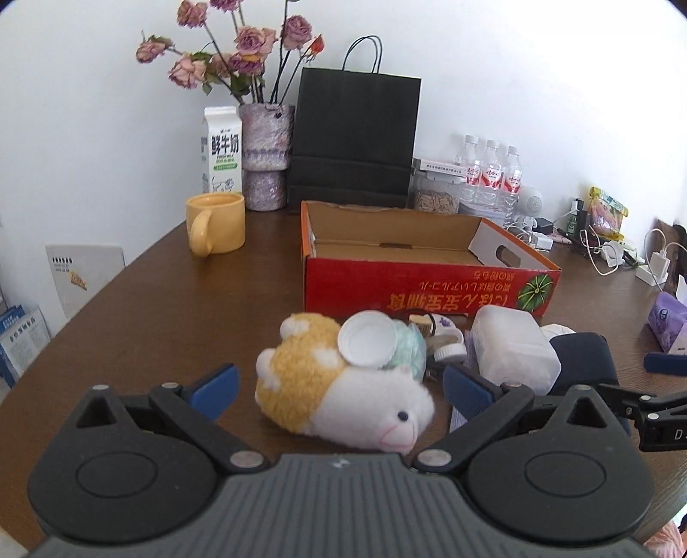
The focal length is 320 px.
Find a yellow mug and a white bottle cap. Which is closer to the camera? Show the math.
Yellow mug: at (215, 217), depth ≈ 43.1 cm
White bottle cap: at (366, 340), depth ≈ 21.5 cm
Compare the depths: 21.5 < 43.1
Closer to the camera: white bottle cap
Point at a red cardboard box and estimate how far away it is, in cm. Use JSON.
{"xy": [468, 268], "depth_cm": 32.1}
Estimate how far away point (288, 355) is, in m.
0.195
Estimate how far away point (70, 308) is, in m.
0.926
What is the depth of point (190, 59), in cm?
42.8
